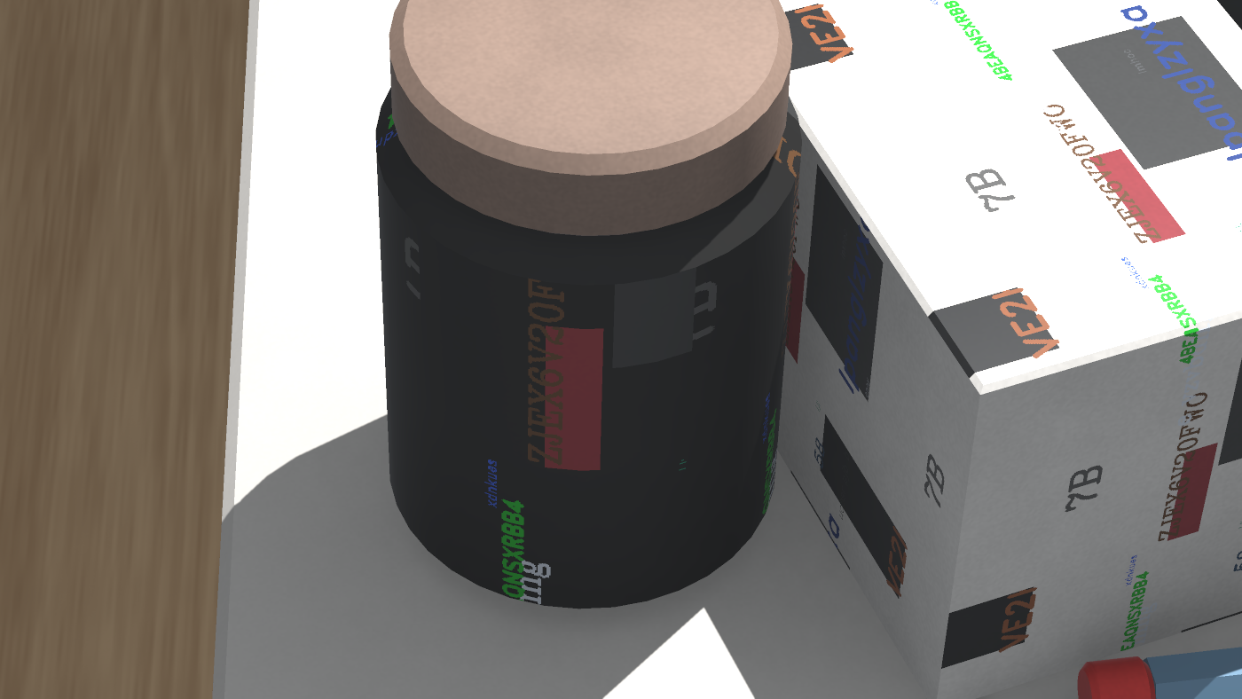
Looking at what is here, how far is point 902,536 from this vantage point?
1.605ft

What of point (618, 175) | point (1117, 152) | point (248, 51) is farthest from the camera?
point (248, 51)

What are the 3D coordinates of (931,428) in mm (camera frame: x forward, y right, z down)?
(467, 44, 11)

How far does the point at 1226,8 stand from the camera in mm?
575

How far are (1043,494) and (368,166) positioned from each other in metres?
0.160

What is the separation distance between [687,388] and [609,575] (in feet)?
0.126

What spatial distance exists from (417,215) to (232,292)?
118.4 cm

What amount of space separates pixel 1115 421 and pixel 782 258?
0.053 meters

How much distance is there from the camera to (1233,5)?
0.575 metres

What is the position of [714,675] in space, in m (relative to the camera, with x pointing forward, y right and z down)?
(0.501, 0.014, 0.049)

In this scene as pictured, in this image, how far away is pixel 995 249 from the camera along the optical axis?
46.6cm

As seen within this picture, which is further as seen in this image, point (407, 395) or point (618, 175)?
point (407, 395)

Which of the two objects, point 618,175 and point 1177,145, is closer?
point 618,175

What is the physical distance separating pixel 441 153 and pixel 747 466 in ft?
0.254

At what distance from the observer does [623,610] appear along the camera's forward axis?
509mm

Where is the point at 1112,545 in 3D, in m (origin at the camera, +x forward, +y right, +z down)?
(0.484, 0.071, 0.029)

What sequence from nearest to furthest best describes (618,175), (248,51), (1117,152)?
(618,175) < (1117,152) < (248,51)

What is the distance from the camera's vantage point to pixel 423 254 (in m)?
0.463

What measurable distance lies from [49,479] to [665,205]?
113.2 centimetres

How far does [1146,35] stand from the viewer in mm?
499

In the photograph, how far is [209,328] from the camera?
63.63 inches

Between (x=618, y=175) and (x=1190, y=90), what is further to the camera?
(x=1190, y=90)

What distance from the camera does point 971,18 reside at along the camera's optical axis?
0.501m
